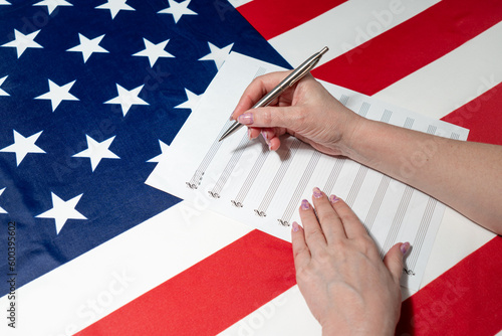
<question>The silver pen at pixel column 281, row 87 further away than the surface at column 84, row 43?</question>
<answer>no</answer>
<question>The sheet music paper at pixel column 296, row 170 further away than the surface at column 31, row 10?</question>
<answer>no</answer>
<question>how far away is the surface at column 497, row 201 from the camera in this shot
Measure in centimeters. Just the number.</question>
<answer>54.7</answer>
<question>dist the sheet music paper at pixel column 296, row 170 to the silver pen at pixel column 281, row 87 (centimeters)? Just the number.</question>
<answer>8.9</answer>
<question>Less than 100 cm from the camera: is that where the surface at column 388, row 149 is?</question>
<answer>yes</answer>
